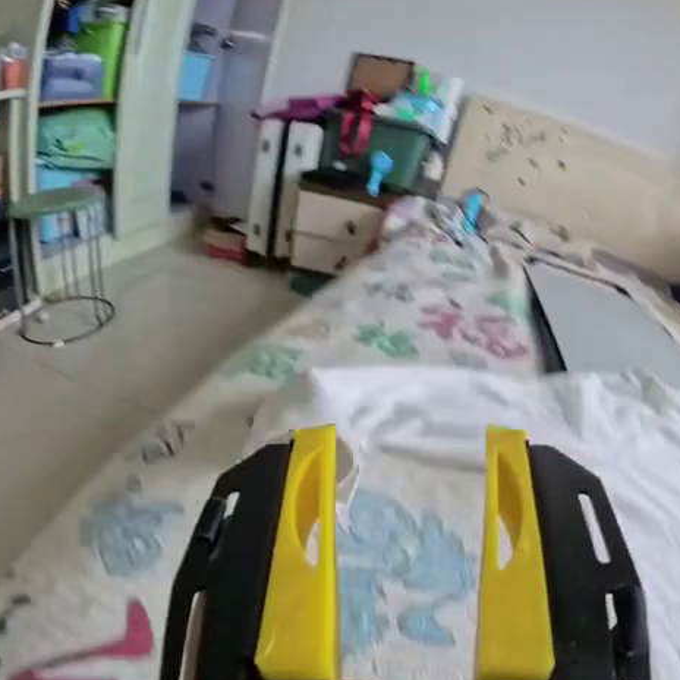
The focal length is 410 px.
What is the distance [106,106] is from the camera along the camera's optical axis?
70.43 inches

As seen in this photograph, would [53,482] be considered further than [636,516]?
Yes

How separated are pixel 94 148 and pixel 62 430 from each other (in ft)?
4.74

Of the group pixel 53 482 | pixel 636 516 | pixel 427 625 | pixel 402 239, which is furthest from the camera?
pixel 402 239

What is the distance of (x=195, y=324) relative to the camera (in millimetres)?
1701

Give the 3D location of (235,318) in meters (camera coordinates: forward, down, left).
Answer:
(1.782, -0.099, 0.453)

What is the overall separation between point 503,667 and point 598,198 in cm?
242.5

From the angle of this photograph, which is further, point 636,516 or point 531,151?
point 531,151

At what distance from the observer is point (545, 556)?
2.62 inches

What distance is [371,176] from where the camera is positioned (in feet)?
6.53

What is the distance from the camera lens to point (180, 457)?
1.257 ft

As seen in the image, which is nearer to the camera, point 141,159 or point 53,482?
point 53,482

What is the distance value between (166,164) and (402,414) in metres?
2.36

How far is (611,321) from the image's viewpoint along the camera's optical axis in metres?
1.00

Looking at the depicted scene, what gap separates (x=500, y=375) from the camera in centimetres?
62.2

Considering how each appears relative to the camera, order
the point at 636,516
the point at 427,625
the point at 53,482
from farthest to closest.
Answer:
the point at 53,482 > the point at 636,516 > the point at 427,625

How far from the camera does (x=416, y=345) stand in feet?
2.28

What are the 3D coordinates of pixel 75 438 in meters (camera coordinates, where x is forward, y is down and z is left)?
(1.055, 0.246, 0.777)

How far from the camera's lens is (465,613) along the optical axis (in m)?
0.27

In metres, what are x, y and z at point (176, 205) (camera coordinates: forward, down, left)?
(2.675, -0.922, 1.111)

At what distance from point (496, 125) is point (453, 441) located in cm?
211.7

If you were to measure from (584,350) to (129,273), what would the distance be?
2.17m

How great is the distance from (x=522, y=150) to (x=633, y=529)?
2.15 m
